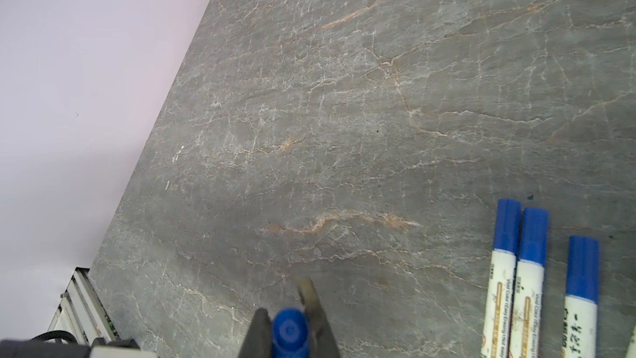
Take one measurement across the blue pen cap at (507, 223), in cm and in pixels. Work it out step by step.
Real span ≈ 3.3 cm
Opposite edges: (505, 249), (510, 199)
Span in pixels = √((510 - 505)² + (249 - 199)²) = 50 px
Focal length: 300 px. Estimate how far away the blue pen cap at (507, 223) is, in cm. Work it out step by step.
Distance from the camera = focal length · real span / span in pixels = 300 · 3.3 / 50 = 19.8 cm
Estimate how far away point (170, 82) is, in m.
0.695
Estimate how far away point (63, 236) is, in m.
0.614
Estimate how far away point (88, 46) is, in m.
0.592
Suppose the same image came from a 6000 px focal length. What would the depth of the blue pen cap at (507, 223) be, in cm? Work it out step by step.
Distance from the camera = focal length · real span / span in pixels = 6000 · 3.3 / 50 = 396.0 cm
